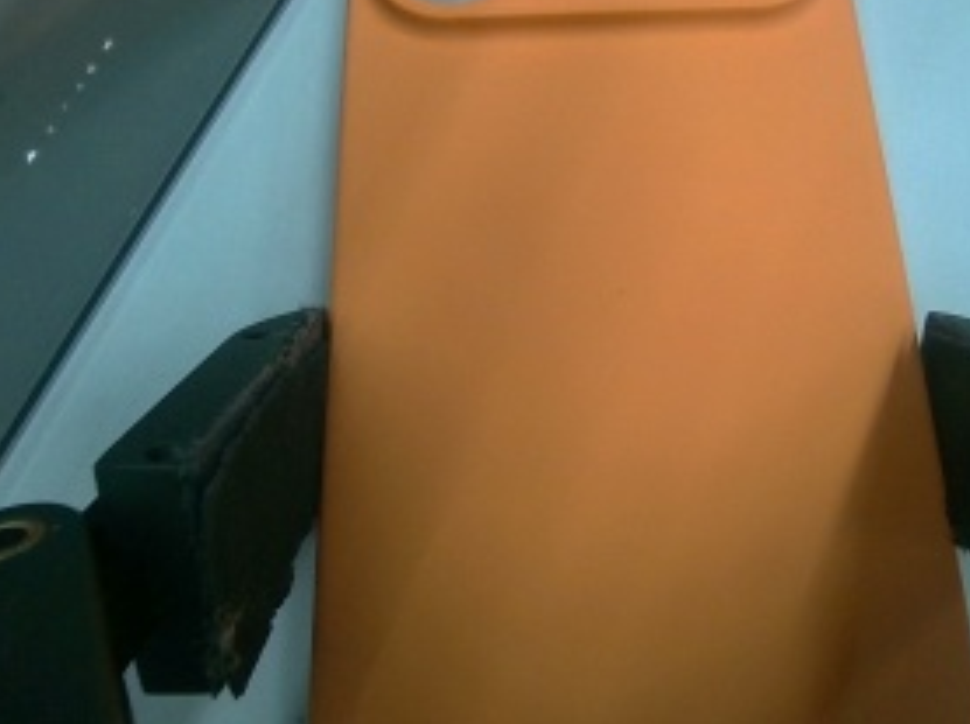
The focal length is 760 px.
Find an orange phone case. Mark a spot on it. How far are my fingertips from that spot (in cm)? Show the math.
Where the fingertips would meet: pixel (621, 358), depth ≈ 11.4 cm
Orange phone case: pixel (635, 543), depth ≈ 7.8 cm
Ahead = object depth - fingertip depth = 7.8 - 11.4 = -3.6 cm
Right of the fingertips ≈ -0.2 cm
Down from the fingertips ≈ 1.7 cm
Straight-line distance = √(ahead² + right² + down²) = √((-3.6)² + (-0.2)² + 1.7²) = 4.0 cm
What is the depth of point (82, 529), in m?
0.06
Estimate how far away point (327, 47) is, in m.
0.12
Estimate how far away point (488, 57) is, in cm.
9.7
